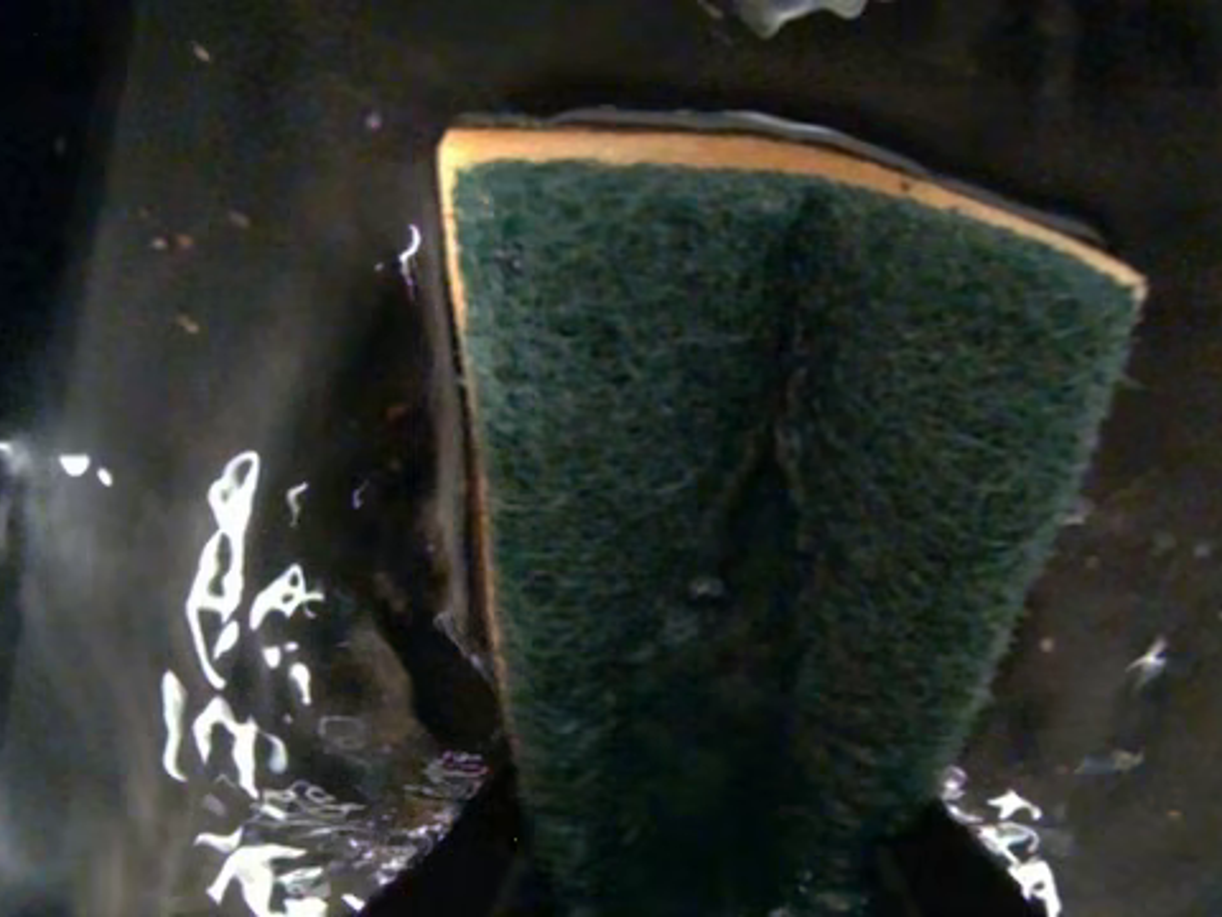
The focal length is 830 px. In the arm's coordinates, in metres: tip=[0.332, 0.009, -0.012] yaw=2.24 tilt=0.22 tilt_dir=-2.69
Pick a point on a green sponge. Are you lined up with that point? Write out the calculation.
Green sponge: pixel (775, 513)
Spot straight below the gripper: (701, 763)
Gap right in the image: about 0.005 m
Gap up in the image: about 0.034 m
Image right, in the arm's axes = (cos(yaw), sin(yaw)) = (cos(2.24), sin(2.24)) = (-0.620, 0.784)
Image up, in the arm's axes = (-sin(yaw), cos(yaw)) = (-0.784, -0.620)
Move = gap right * image right + gap up * image up = 0.005 * (-0.620, 0.784) + 0.034 * (-0.784, -0.620) = (-0.030, -0.017) m
New position = tip + move = (0.332, 0.009) + (-0.030, -0.017) = (0.302, -0.008) m
Length of the move = sqrt((-0.030)^2 + (-0.017)^2) = 0.034 m
Lined up (within 0.02 m)? 0.034 >= 0.02, so no
